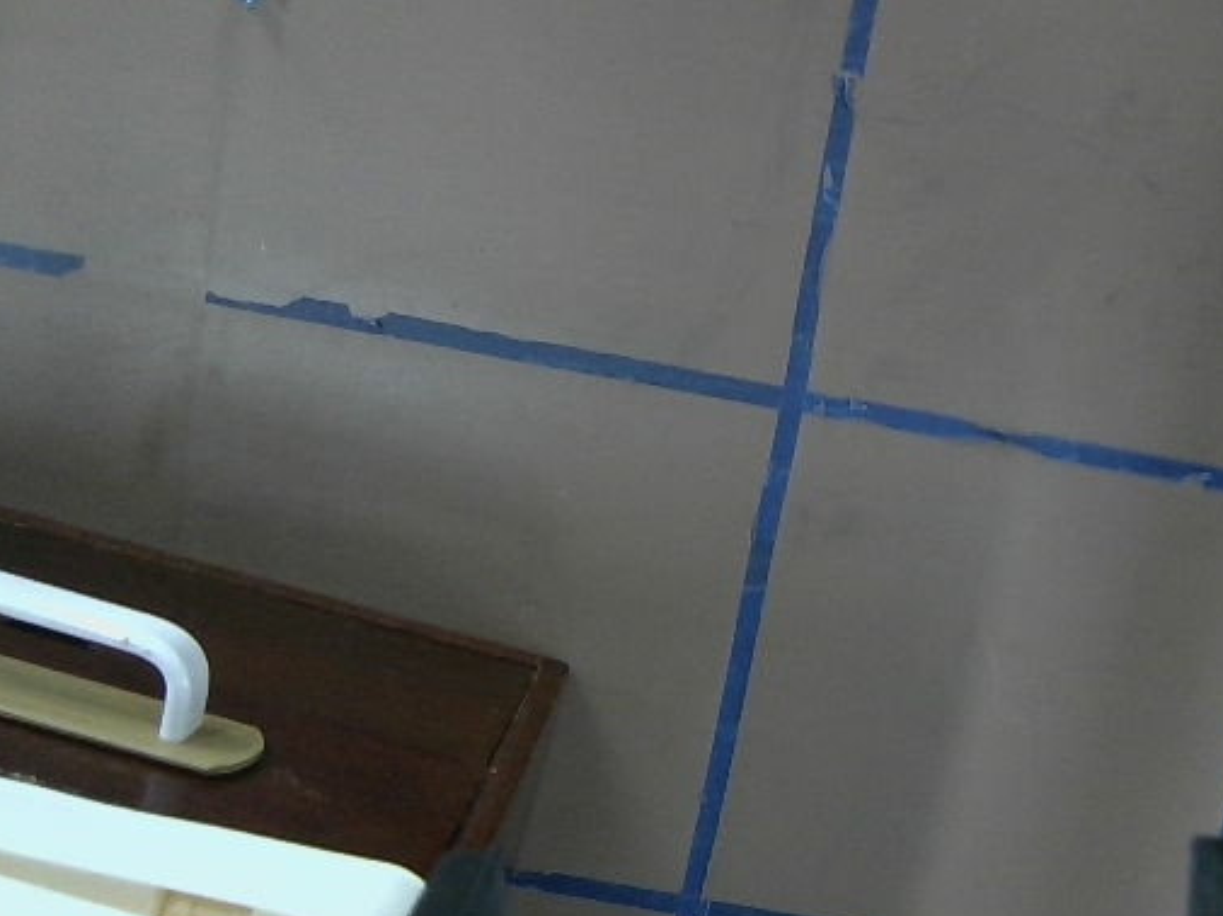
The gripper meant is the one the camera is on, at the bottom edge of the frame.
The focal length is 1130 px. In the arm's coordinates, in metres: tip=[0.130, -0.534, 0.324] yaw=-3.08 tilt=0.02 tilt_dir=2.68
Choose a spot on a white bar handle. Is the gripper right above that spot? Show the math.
White bar handle: at (6, 594)
Where the gripper would land: (779, 512)
Error right in the image: about -0.230 m
Error up in the image: about 0.005 m, ignoring height (the point only appears below the landing spot because of the viewpoint)
Image right, in the arm's axes = (cos(yaw), sin(yaw)) = (cos(-3.08), sin(-3.08)) = (-0.998, -0.062)
Image up, in the arm's axes = (-sin(yaw), cos(yaw)) = (0.062, -0.998)
Move = error right * image right + error up * image up = -0.230 * (-0.998, -0.062) + 0.005 * (0.062, -0.998) = (0.230, 0.009) m
Target = tip + move = (0.130, -0.534) + (0.230, 0.009) = (0.360, -0.525) m
Distance to move = sqrt(0.230^2 + 0.009^2) = 0.230 m
Lined up (within 0.02 m)? 0.230 >= 0.02, so no
